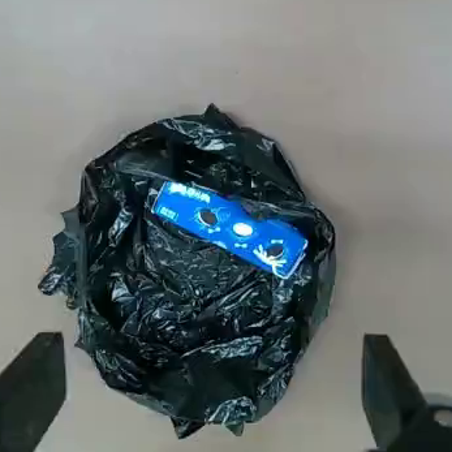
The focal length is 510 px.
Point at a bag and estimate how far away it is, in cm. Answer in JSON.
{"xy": [202, 306], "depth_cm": 64.7}
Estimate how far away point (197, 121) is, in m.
0.55
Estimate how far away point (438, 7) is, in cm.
58.3
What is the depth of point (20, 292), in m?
0.65
